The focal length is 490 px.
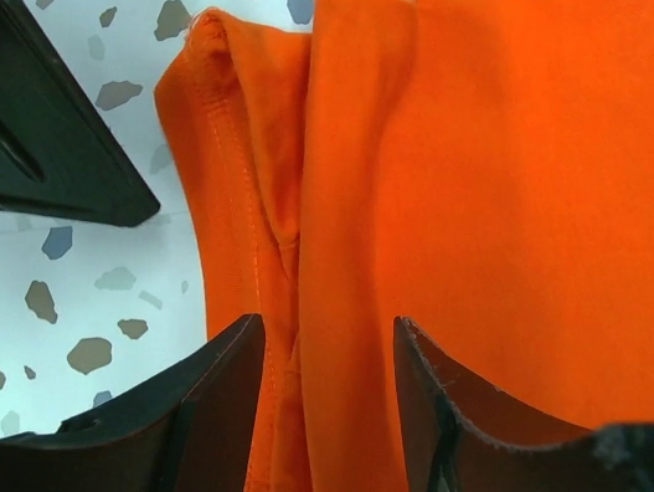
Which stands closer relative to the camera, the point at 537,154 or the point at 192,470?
the point at 192,470

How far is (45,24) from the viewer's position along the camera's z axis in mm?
218

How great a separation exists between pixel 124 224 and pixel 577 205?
0.170 meters

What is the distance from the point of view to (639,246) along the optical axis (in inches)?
7.36

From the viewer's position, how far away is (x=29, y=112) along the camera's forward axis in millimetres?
132

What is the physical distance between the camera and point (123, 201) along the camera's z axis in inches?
6.11

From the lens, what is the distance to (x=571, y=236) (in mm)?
189

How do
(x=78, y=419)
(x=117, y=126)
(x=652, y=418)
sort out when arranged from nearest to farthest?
(x=78, y=419) → (x=652, y=418) → (x=117, y=126)

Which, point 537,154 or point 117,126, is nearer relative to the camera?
point 537,154

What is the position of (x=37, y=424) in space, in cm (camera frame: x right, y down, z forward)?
(-11.9, 7.3, 20.4)

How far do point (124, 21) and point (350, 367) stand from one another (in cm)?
17.8

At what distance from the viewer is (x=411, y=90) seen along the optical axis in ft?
0.645

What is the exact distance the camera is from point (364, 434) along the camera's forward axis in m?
0.173

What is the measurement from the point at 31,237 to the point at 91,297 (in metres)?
0.037

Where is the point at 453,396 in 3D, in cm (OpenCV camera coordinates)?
(2.2, 2.7, 8.4)

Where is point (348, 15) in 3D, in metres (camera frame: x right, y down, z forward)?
(0.008, -0.086, 0.180)

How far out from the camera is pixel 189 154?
0.201 metres

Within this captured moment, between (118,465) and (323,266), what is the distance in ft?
0.396

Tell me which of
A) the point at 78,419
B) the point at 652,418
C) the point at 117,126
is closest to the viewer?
the point at 78,419

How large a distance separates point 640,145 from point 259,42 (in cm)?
15.9

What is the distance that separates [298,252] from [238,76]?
6.9cm

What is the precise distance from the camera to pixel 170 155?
0.210 m

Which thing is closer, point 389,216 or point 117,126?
point 389,216
